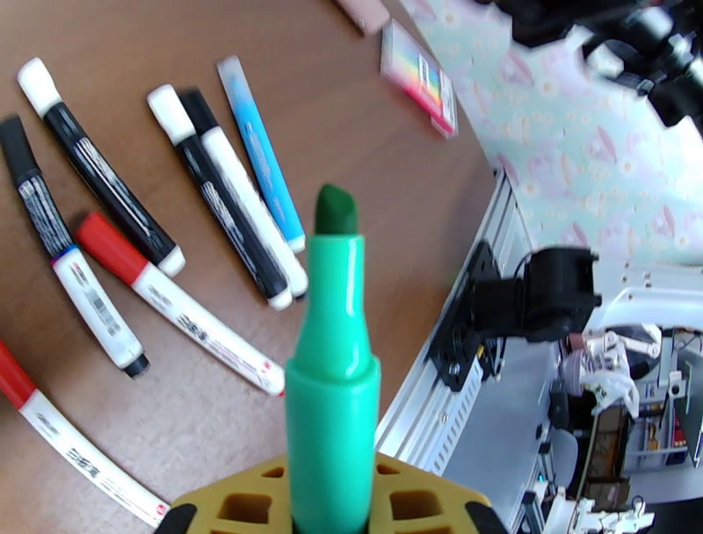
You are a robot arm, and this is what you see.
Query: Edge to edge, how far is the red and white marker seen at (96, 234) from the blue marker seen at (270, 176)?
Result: approx. 7 cm
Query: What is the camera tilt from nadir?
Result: approx. 47 deg
